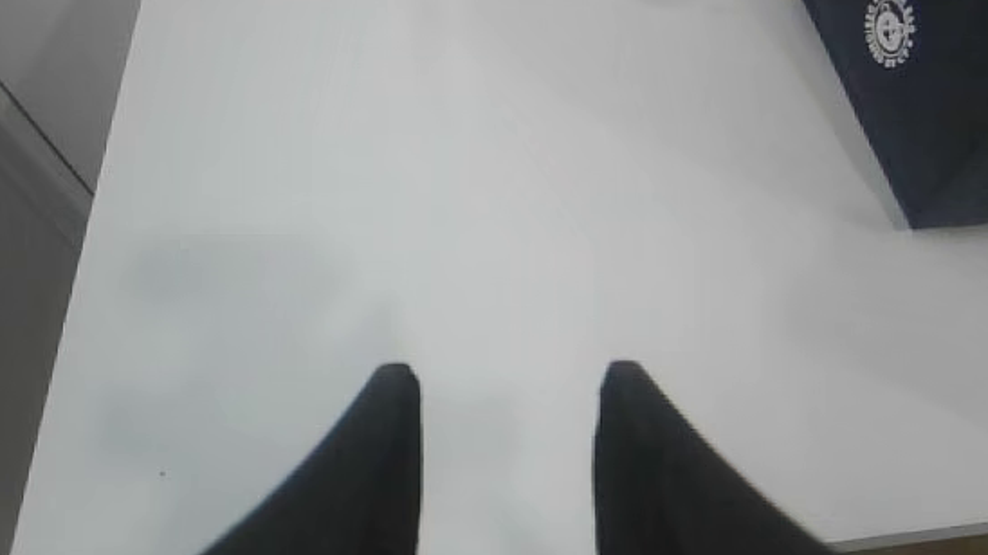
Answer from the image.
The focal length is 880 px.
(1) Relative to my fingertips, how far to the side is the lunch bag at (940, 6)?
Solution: Right by 17.2 centimeters.
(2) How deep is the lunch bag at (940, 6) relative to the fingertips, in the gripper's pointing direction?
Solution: 25.4 centimeters.
